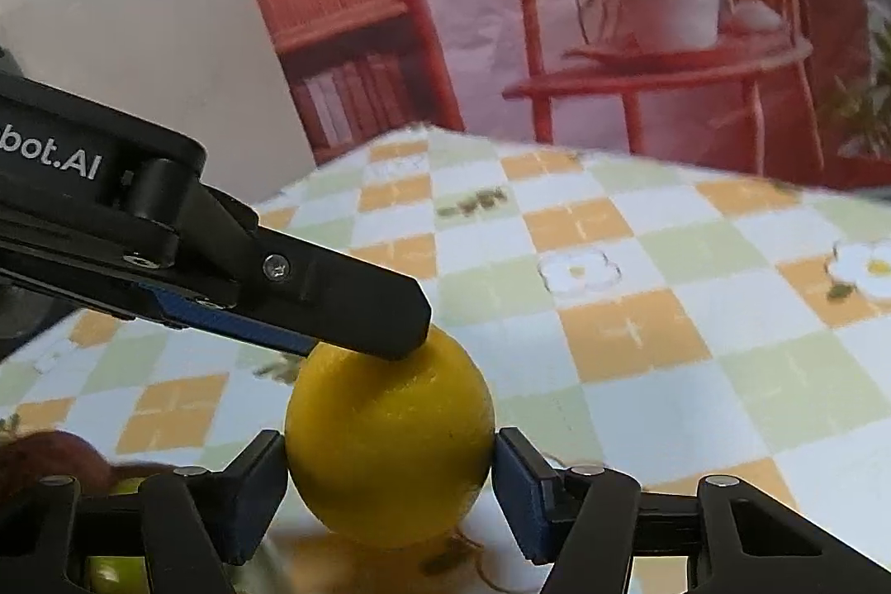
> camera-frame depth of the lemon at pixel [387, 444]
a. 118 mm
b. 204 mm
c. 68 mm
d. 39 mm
a
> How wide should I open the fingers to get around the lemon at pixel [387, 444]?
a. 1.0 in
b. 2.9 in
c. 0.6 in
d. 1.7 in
d
